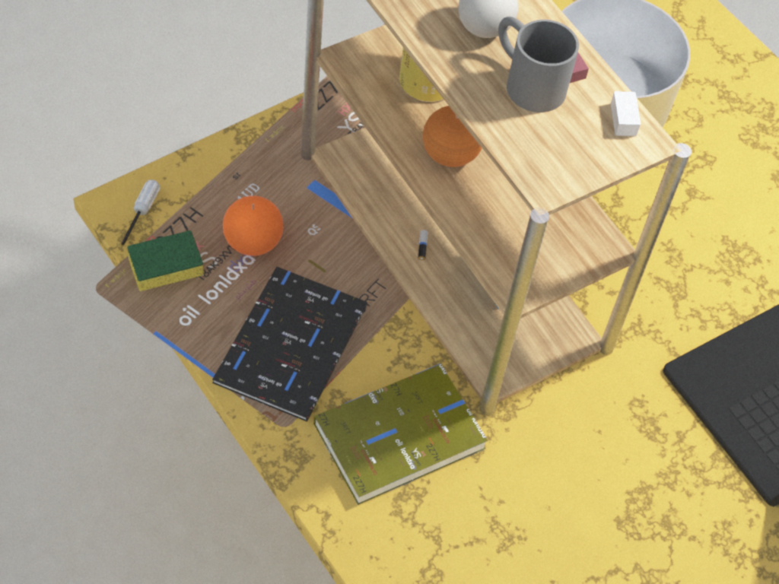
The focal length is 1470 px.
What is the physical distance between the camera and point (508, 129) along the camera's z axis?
5.210 feet

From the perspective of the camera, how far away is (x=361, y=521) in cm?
176.9

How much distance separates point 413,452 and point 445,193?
0.320 metres

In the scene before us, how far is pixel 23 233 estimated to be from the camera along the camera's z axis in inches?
106.63

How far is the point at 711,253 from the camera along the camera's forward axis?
6.673 ft

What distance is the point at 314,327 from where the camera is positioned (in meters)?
1.905

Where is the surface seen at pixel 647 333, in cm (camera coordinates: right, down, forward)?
(34.3, 5.5, 195.2)

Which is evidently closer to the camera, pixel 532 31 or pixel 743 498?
pixel 532 31

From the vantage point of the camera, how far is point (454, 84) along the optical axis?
1.618m

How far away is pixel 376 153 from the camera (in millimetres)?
2075

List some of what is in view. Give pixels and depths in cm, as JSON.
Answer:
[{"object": "screwdriver", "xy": [144, 203], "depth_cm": 198.2}, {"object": "book", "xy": [290, 344], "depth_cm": 188.8}]

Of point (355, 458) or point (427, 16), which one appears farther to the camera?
point (355, 458)

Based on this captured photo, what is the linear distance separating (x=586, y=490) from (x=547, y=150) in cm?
47.0

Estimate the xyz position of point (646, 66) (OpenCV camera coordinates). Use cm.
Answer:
(38.7, -34.0, 221.3)

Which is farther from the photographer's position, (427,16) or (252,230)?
(252,230)

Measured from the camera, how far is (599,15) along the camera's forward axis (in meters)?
2.166

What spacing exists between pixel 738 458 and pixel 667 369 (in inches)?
5.81

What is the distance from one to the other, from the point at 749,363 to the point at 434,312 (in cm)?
41.8
